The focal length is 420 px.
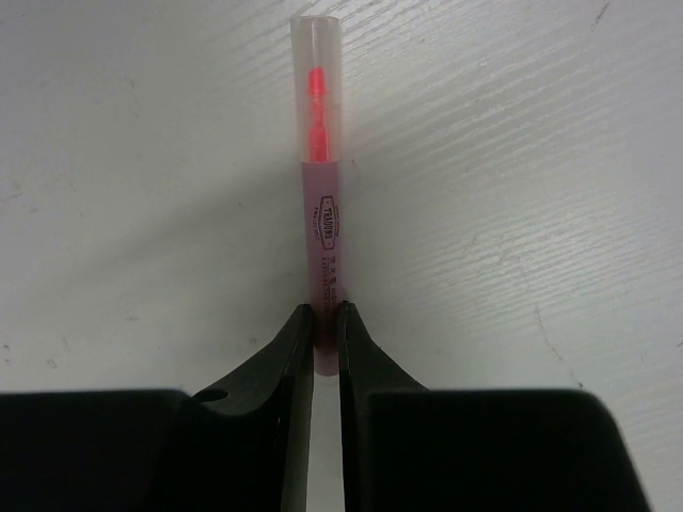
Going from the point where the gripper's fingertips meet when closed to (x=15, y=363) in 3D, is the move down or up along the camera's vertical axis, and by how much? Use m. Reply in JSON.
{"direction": "down", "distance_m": 0.024}

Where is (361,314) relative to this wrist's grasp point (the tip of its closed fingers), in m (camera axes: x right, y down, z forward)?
(0.012, 0.001, 0.005)

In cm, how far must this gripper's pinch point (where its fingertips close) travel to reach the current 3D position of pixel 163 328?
6.6

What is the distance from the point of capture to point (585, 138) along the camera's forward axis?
129 mm

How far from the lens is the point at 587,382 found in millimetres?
160

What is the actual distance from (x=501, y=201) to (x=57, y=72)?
0.480 ft

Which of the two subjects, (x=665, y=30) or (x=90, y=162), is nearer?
(x=665, y=30)

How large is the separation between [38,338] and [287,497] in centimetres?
14.9

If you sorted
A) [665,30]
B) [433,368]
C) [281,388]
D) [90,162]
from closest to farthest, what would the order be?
1. [281,388]
2. [665,30]
3. [90,162]
4. [433,368]

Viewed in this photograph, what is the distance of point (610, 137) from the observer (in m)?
0.128

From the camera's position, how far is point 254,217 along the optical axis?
0.470 ft

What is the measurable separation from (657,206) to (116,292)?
0.190 m

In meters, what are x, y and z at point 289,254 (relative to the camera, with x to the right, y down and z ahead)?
(-0.019, -0.002, 0.148)

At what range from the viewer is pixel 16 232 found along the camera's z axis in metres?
0.150

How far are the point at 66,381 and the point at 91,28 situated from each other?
0.136 metres

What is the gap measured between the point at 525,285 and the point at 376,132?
7.4 cm

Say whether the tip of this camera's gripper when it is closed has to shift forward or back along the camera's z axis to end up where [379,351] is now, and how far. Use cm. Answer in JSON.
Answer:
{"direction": "back", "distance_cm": 5.0}

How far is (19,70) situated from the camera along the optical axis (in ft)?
0.428

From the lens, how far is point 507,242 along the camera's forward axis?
142 mm

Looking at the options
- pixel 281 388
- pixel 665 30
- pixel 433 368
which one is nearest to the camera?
pixel 281 388

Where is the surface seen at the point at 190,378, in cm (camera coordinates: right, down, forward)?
(-6.2, 4.8, 16.9)

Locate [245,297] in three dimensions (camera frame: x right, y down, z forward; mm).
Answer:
(-36, 14, 155)

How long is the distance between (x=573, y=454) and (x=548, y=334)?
0.450 ft

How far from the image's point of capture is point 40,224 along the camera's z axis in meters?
0.149

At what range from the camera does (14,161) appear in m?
0.141

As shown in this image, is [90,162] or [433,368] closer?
[90,162]

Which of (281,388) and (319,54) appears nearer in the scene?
(281,388)
